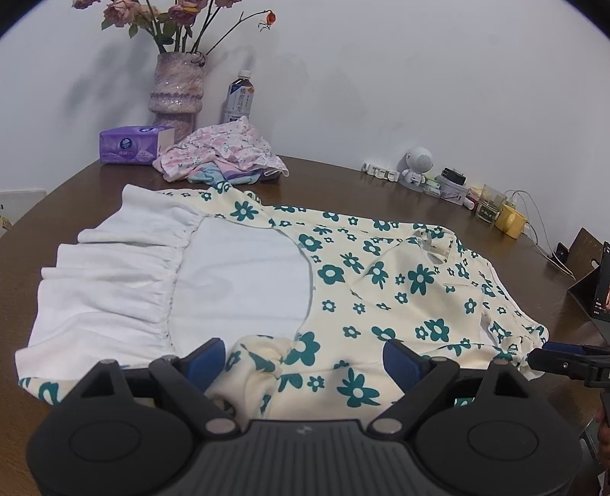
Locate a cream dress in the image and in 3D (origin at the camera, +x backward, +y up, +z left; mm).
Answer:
(381, 275), at (-292, 0, -81)

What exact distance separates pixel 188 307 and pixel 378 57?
2.607ft

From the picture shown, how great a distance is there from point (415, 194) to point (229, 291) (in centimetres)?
68.0

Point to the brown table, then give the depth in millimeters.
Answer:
(343, 183), 614 millimeters

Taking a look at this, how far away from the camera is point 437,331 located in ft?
0.830

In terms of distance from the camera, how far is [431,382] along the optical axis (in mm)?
80

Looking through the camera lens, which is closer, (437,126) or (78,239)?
(78,239)

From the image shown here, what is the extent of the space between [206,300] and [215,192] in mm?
190

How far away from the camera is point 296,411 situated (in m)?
0.159

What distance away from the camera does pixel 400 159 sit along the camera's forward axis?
2.589 ft

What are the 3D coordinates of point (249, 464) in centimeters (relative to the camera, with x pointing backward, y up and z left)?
(-4.7, -3.8, 1.1)

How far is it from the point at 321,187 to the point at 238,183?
17.5 cm

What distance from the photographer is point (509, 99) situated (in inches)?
26.41

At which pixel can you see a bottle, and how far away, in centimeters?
(238,97), 55.7 centimeters

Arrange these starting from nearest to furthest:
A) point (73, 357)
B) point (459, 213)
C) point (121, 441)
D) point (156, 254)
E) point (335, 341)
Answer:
point (121, 441)
point (73, 357)
point (335, 341)
point (156, 254)
point (459, 213)

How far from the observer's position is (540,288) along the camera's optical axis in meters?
0.451

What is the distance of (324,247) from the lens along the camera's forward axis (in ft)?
1.073

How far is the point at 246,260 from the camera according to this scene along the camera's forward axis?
27.7 centimetres

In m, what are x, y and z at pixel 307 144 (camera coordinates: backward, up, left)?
(-0.726, 0.364, -0.006)

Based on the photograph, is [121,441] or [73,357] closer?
[121,441]

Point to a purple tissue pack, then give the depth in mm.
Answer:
(132,147), 423 mm
